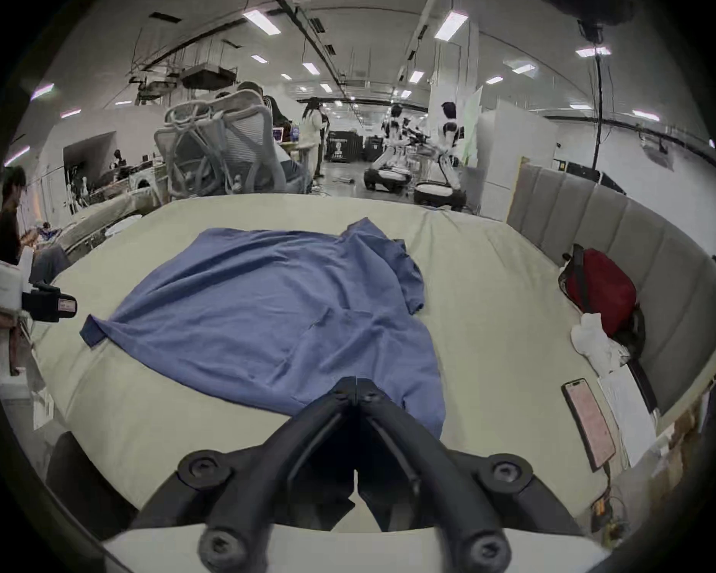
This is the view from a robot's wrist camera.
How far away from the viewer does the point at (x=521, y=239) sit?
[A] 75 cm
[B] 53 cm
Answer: A
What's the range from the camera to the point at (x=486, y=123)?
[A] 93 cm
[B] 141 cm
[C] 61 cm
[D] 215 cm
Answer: D
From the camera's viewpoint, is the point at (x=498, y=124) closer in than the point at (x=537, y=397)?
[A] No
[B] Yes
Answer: A
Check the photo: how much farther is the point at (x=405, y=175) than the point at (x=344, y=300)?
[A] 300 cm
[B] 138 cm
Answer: A
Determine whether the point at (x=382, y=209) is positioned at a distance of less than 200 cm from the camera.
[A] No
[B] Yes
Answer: B
